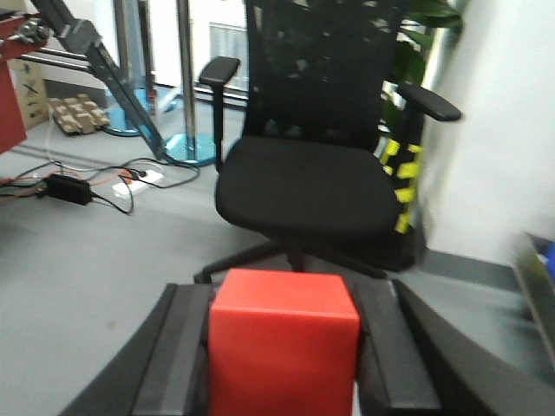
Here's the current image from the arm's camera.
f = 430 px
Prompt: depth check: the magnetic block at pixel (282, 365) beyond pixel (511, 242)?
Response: no

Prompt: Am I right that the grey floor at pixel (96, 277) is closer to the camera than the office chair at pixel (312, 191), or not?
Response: no

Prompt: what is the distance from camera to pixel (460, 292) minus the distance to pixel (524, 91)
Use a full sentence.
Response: The range offset of pixel (460, 292) beyond pixel (524, 91) is 0.31m.

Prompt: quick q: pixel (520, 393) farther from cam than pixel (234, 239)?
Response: no

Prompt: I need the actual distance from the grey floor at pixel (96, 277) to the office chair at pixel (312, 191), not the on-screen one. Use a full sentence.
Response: A straight line from the grey floor at pixel (96, 277) to the office chair at pixel (312, 191) would be 0.78m long.

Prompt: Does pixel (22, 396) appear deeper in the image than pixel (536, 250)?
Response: no

